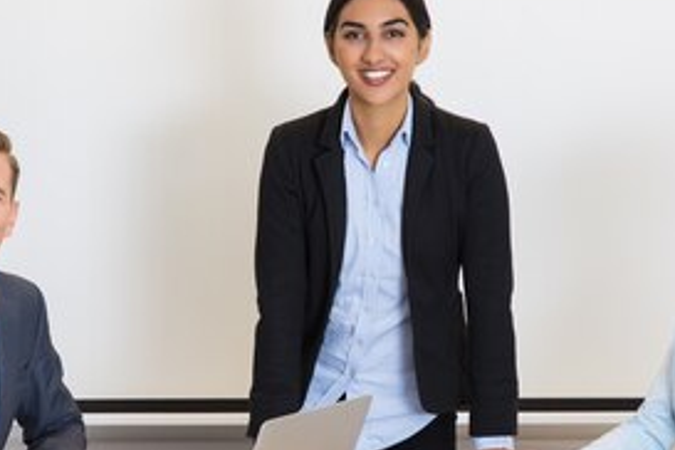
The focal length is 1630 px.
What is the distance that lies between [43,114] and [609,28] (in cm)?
137

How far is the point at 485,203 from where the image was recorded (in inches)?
129

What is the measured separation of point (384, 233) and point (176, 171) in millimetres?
822

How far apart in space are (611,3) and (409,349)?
114cm

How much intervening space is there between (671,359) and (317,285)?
0.72 m

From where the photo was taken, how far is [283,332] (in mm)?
3218

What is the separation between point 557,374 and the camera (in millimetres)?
4001

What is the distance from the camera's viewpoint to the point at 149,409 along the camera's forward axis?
157 inches

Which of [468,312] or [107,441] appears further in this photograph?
[107,441]

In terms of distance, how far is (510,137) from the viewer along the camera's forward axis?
398cm

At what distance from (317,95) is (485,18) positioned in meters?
0.44

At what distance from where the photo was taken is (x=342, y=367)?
10.8 ft

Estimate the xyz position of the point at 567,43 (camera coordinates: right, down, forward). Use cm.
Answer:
(55, -44, 396)

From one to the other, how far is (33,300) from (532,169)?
4.60 ft

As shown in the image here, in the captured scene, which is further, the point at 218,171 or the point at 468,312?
the point at 218,171

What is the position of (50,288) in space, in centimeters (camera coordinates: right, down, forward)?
(-70, 15, 397)

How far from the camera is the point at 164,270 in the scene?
3965 mm

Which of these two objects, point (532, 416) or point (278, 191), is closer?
point (278, 191)

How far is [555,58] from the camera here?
156 inches

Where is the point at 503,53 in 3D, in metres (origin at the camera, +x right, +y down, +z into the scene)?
(0.40, -0.41, 3.96)

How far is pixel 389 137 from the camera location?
3.30 m
